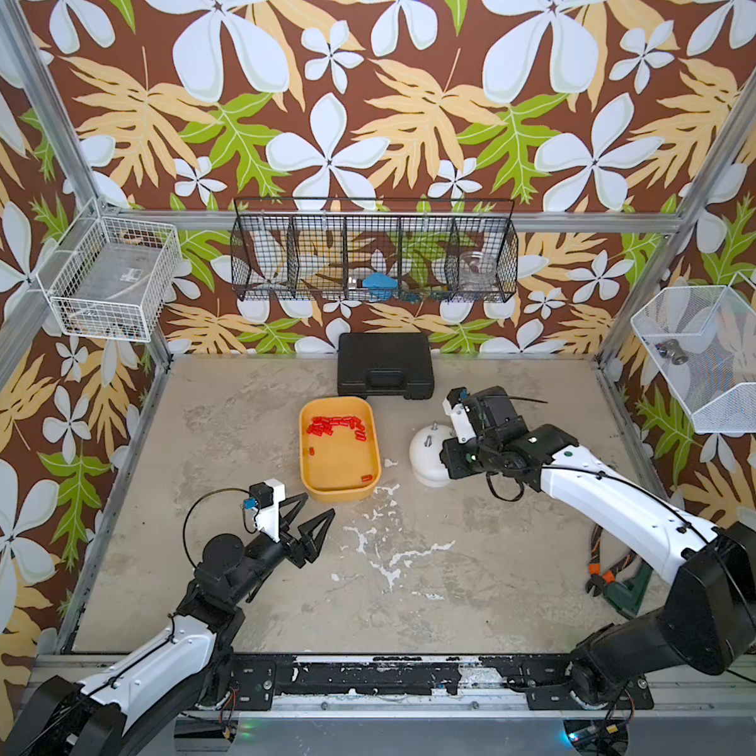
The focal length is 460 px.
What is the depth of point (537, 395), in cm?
116.1
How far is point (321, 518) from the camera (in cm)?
74.6
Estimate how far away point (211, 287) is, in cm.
109.8
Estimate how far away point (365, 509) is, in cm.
95.6
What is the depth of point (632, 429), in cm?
114.6
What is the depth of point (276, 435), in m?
1.077
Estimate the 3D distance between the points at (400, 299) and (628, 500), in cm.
58.8
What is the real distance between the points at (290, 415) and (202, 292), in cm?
36.4
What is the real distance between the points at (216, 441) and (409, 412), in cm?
46.0
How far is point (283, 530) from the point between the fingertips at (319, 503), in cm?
8.9
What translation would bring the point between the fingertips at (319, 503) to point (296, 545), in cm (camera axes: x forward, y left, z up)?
-8.9, 2.8, -4.5
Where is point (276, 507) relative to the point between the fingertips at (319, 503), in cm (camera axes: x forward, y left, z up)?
-9.2, 5.7, 1.4
